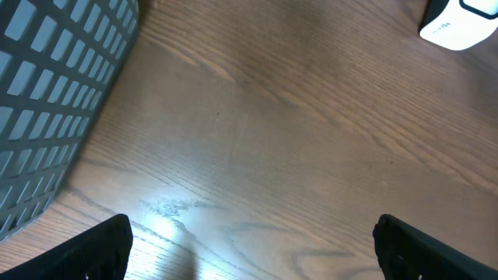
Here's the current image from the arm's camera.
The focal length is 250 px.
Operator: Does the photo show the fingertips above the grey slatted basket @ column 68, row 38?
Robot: no
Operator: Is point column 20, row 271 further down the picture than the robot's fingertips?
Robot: yes
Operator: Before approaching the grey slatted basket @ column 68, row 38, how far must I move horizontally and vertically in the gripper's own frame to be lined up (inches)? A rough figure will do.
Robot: 6 to the left, then 2 up
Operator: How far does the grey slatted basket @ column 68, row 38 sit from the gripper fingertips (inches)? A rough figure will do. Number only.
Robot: 9
